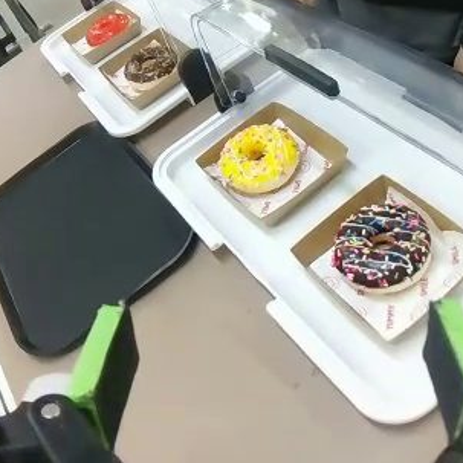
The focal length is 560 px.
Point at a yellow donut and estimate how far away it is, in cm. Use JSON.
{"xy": [260, 156], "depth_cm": 61.6}
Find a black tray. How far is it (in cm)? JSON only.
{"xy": [80, 233], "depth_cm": 66.8}
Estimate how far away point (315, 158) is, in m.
0.588
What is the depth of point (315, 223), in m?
0.545
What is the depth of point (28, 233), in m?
0.706
